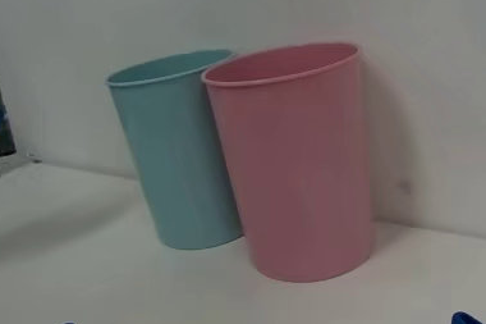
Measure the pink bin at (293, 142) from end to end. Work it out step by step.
Actual size ≈ 26.9 cm
Opposite edges: (279, 49), (307, 280)
Size in pixels = √((307 - 279)² + (280 - 49)²) = 233 px
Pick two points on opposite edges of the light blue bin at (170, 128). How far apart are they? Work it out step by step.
Actual size ≈ 26.3 cm
Opposite edges: (169, 57), (179, 247)
Size in pixels = √((179 - 169)² + (247 - 57)²) = 190 px
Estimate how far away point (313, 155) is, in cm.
47.9
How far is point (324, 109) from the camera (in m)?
0.463
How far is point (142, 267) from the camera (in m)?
0.640
